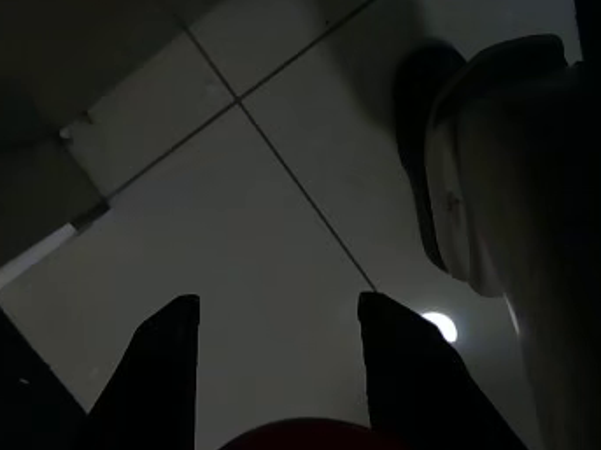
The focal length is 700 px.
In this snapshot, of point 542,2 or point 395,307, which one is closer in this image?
point 395,307

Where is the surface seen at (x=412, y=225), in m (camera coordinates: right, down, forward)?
(0.100, 0.000, 0.648)

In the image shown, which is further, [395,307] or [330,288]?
[330,288]

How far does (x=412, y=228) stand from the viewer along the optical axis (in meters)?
0.649

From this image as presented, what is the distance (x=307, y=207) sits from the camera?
2.112ft

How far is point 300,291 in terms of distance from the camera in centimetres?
66.3

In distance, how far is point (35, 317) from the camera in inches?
26.29

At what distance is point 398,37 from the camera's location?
0.602 m

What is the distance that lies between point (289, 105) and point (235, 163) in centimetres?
7.0

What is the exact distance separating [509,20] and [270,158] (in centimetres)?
22.7

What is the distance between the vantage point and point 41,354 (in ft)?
2.220

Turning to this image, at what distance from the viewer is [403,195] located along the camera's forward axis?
25.22 inches

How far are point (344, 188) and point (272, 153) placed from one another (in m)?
0.072

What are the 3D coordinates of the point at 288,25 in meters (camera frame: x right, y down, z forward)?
(-0.011, -0.169, 0.601)

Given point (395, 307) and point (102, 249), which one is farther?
point (102, 249)

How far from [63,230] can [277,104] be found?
0.214m

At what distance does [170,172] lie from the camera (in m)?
0.635

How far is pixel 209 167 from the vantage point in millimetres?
634

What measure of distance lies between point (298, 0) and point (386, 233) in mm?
218

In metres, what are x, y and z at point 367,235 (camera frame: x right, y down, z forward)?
(0.060, 0.010, 0.650)

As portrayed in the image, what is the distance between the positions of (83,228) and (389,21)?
0.314 metres
